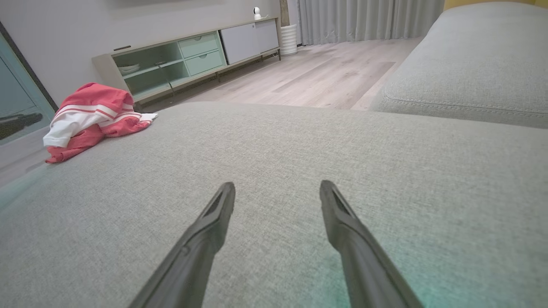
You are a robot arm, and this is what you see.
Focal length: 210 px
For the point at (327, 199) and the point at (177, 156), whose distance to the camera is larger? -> point at (177, 156)
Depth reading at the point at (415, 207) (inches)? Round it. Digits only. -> 5
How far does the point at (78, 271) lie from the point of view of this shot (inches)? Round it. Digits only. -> 5
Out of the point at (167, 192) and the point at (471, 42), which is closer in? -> point at (167, 192)
